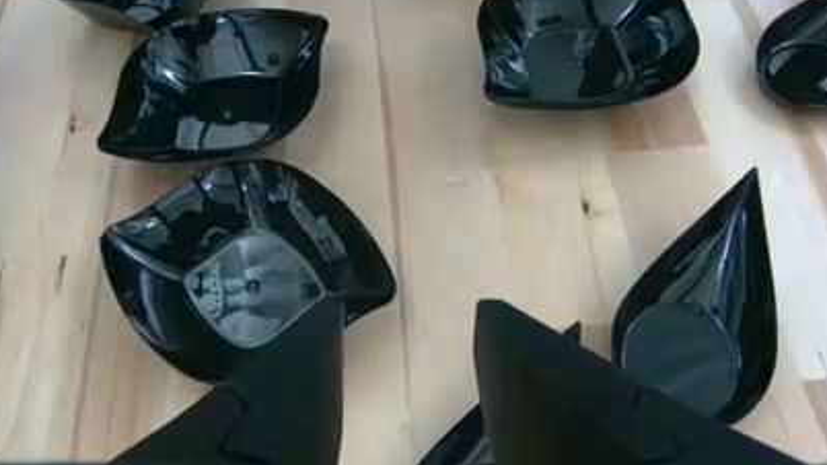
Q1. Which way along the image's horizontal axis does the curvy plate at (587,27) need to go to meet the squarish black plate at (221,77)? Reply with left or right.
A1. left

Q2. Is advancing the gripper 42 cm enough to take its fingertips past the curvy plate at (587,27)?
A2. yes

